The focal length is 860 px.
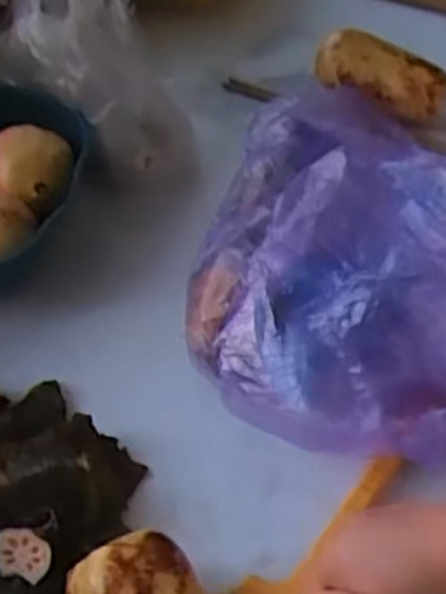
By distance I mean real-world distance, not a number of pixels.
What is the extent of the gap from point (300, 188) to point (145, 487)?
0.787 feet

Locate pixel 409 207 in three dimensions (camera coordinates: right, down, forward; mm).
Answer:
(148, -71, 700)

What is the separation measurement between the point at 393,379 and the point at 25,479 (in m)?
0.275

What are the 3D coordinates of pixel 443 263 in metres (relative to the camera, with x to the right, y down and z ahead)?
(0.165, -0.025, 0.654)

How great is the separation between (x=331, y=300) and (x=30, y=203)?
0.886 feet

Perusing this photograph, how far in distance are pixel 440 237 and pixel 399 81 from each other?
0.697 ft

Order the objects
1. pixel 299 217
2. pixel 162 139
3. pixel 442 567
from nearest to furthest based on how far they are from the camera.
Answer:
pixel 442 567
pixel 299 217
pixel 162 139

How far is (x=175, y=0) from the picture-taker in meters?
0.865

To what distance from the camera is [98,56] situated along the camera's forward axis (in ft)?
2.259

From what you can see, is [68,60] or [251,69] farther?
[251,69]

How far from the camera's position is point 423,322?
663 millimetres

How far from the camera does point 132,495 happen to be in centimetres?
60.9

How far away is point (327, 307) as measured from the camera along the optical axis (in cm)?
56.3

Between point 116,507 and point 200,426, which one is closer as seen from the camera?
point 116,507

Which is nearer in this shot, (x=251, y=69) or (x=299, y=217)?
(x=299, y=217)

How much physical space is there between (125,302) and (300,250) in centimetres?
19.4

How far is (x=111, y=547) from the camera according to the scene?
1.712ft

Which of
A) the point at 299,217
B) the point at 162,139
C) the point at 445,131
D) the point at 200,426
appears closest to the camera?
the point at 299,217

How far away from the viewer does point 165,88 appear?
2.496 ft

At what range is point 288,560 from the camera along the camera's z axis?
0.596m

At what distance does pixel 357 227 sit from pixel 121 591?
285 millimetres

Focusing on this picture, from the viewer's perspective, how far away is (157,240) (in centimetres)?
74.2

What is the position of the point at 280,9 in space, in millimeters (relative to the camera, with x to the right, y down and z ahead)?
(57, -286, 877)
